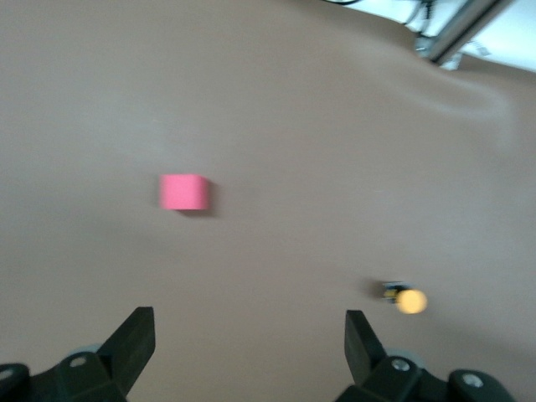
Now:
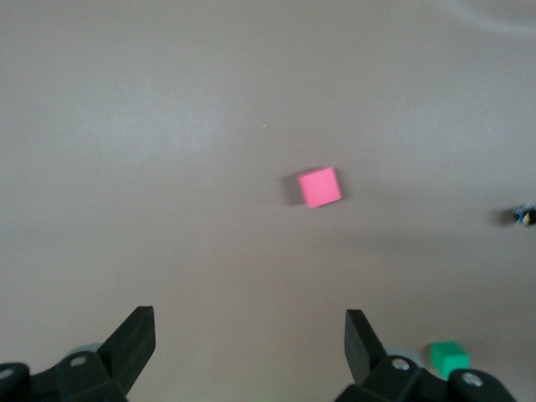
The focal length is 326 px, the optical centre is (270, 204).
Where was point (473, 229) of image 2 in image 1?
[339, 290]
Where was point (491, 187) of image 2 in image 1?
[366, 251]
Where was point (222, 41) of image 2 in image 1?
[145, 34]
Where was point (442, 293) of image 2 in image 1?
[290, 352]
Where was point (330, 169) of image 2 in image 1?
[195, 176]
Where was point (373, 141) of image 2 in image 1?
[257, 167]
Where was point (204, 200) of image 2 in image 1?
[79, 175]
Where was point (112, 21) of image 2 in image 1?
out of view
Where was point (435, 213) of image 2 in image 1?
[303, 260]
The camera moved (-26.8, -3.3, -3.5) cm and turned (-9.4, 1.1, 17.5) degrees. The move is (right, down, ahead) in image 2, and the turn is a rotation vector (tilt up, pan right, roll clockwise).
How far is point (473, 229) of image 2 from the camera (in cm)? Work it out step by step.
Same point in image 1: (339, 290)
Lens distortion: small
With the camera's turn undone = (339, 290) rotated by (9.4, -1.1, -17.5) degrees = (345, 212)
Parallax in x = 345 − 473 = -128 px
Pixels from centre = 345 − 270 = 75 px
Depth = (focal length × move right − pixels from centre × move ahead) / parallax = (326 × (-26.8) − 75 × (-3.5)) / (-128) = (-8736.8 − (-262.5)) / (-128) = -8474.3 / (-128) = 66.2 cm
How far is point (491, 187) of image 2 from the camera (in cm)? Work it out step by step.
Same point in image 1: (366, 251)
Lens distortion: small
With the camera's turn undone = (366, 251) rotated by (9.4, -1.1, -17.5) degrees = (361, 168)
Parallax in x = 361 − 491 = -130 px
Pixels from centre = 361 − 270 = 91 px
Depth = (focal length × move right − pixels from centre × move ahead) / parallax = (326 × (-26.8) − 91 × (-3.5)) / (-130) = (-8736.8 − (-318.5)) / (-130) = -8418.3 / (-130) = 64.8 cm
